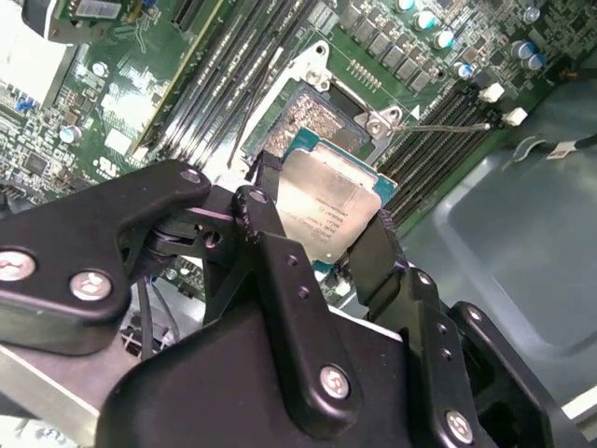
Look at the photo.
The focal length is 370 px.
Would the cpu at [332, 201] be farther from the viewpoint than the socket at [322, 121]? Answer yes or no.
no

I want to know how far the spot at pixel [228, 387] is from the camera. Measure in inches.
2.4 inches

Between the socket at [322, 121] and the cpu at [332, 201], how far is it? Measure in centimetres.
8.6 centimetres

